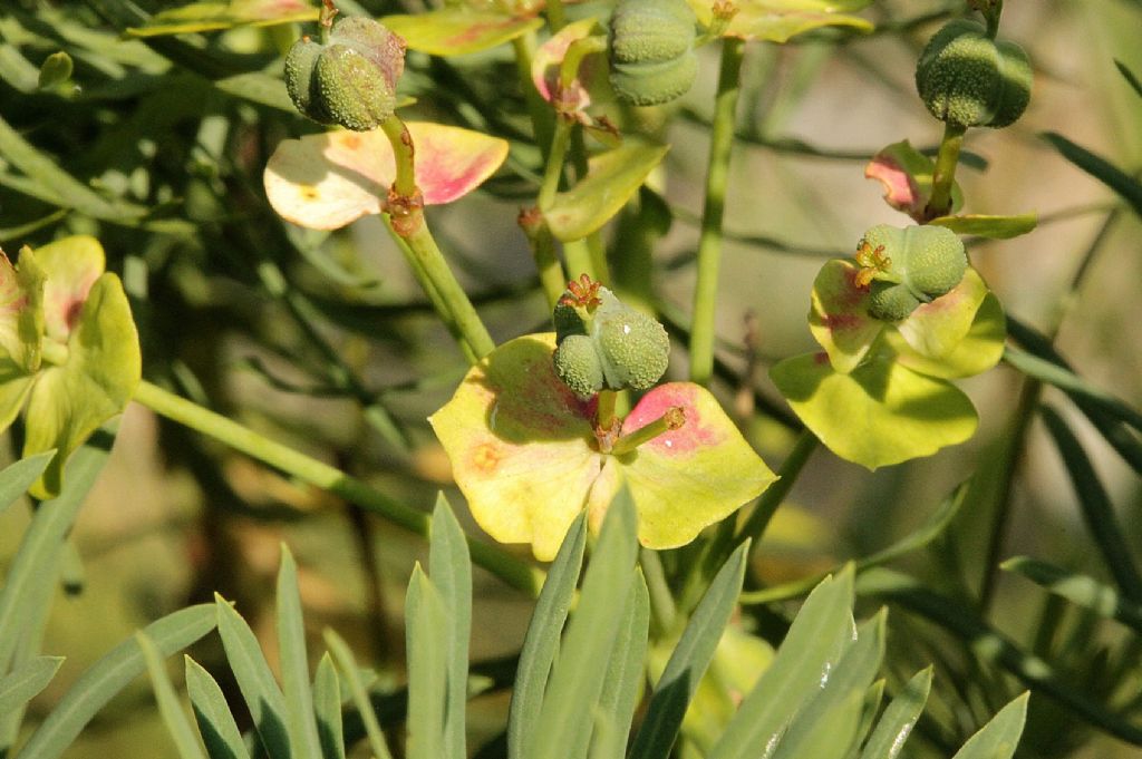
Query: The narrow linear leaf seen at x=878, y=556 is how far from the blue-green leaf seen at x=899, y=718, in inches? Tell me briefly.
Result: About 0.6 in, straight-line.
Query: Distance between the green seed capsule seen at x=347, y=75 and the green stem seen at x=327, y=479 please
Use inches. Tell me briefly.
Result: Around 0.7 in, point to point.
